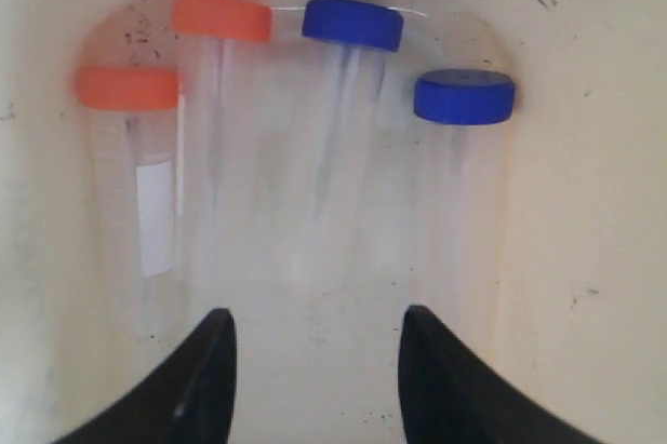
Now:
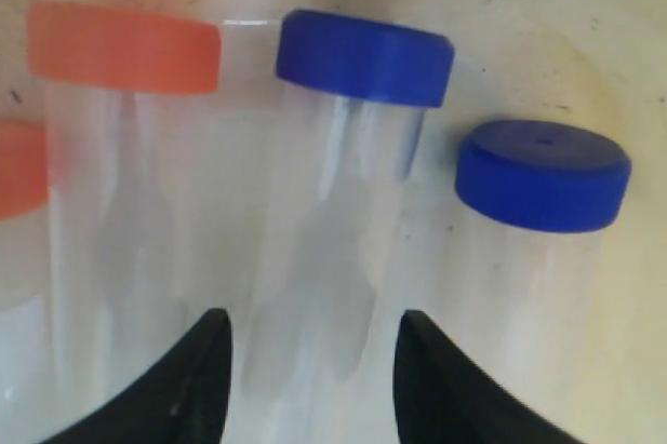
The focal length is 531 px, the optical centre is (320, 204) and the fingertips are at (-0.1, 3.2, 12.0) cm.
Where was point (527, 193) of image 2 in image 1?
[451, 103]
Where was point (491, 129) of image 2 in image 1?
[435, 72]
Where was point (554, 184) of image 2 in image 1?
[466, 96]
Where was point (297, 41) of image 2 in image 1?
[314, 13]
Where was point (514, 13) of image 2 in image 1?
out of view
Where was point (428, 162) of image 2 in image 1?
[400, 98]
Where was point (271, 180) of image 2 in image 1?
[299, 100]
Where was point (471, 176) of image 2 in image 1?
[422, 98]
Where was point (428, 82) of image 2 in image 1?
[388, 36]
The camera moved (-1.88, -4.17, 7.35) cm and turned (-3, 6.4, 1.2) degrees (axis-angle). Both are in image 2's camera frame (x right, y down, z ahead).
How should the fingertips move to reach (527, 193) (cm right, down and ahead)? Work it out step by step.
Same point in image 1: (451, 103)
Lens distortion: small
With the camera's turn undone = (451, 103) rotated by (3, -6.4, -1.2) degrees = (388, 74)
Shift in x = 388 - 527 = -139 px
Pixels from centre = 388 - 320 = 68 px
Depth = (focal length × move right - pixels from centre × move ahead) / shift = (531 × (-1.88) - 68 × 7.35) / (-139) = (-998.28 - 499.8) / (-139) = -1498.08 / (-139) = 10.8 cm
Right of the camera = (x - centre x) × depth / focal length = (527 - 320) × 10.8 / 531 = 4.2 cm
Down from the camera = (y - centre y) × depth / focal length = (193 - 204) × 10.8 / 531 = -0.2 cm
Offset = (right, down, depth) - fingertips = (4.2, -0.2, 10.8) - (-0.1, 3.2, 12.0) = (4.3, -3.4, -1.2) cm
Between the fingers? no
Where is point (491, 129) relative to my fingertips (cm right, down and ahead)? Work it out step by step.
Same point in image 1: (435, 72)
Lens distortion: small
With the camera's turn undone = (435, 72) rotated by (3, -6.4, -1.2) degrees = (372, 43)
Shift in x = 372 - 491 = -119 px
Pixels from centre = 372 - 320 = 52 px
Depth = (focal length × move right - pixels from centre × move ahead) / shift = (531 × (-1.88) - 52 × 7.35) / (-119) = (-998.28 - 382.2) / (-119) = -1380.48 / (-119) = 11.6 cm
Right of the camera = (x - centre x) × depth / focal length = (491 - 320) × 11.6 / 531 = 3.7 cm
Down from the camera = (y - centre y) × depth / focal length = (129 - 204) × 11.6 / 531 = -1.6 cm
Offset = (right, down, depth) - fingertips = (3.7, -1.6, 11.6) - (-0.1, 3.2, 12.0) = (3.8, -4.8, -0.4) cm
Between the fingers? no
